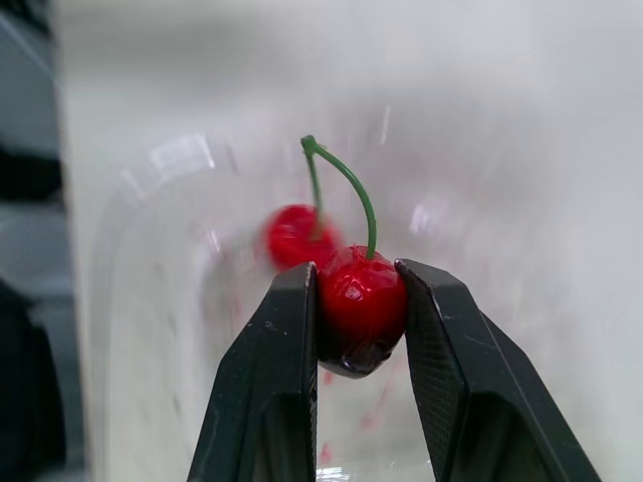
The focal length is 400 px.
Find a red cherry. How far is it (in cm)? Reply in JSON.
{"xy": [363, 291], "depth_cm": 8.3}
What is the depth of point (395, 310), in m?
0.09
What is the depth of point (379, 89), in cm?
23.3
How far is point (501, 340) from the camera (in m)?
0.07
